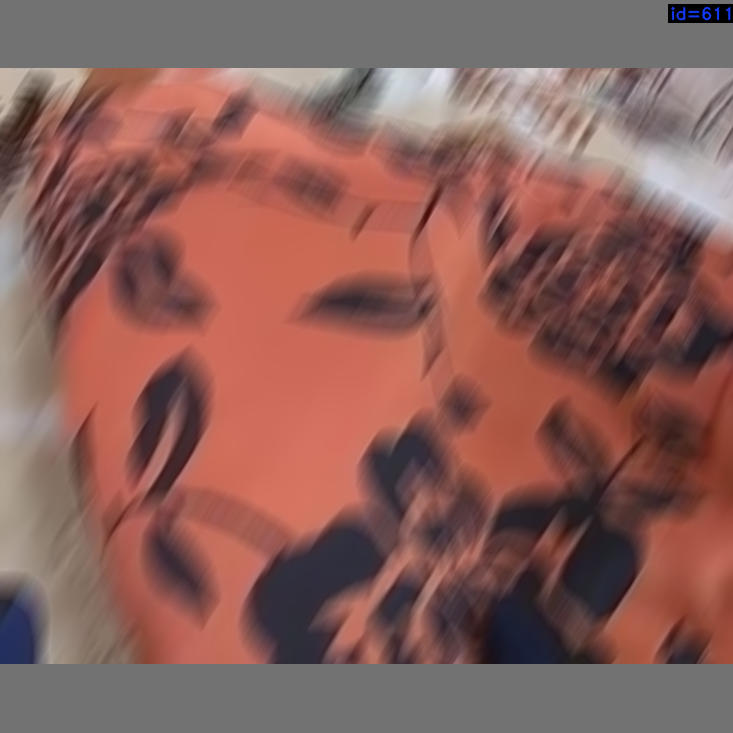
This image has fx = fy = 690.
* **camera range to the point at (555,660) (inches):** 3.5
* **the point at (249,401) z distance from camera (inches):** 4.9
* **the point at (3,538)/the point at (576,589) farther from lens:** point at (3,538)
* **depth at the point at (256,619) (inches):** 4.0
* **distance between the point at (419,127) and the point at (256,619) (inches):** 14.2
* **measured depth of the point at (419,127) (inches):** 16.0
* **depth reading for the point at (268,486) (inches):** 4.5
